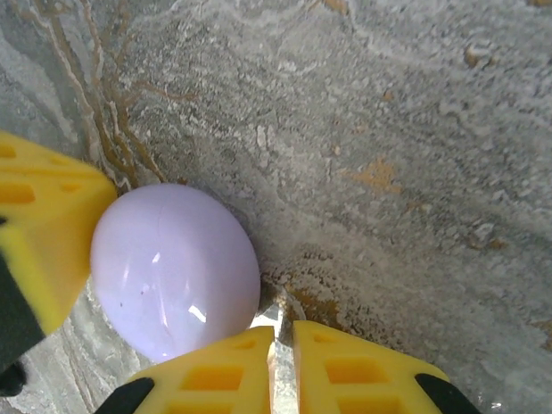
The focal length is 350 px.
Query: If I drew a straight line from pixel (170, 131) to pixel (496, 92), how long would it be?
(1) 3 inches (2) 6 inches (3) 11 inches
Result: (1)
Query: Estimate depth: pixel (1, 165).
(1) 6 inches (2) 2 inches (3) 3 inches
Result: (3)
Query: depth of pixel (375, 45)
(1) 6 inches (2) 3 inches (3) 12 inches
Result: (2)
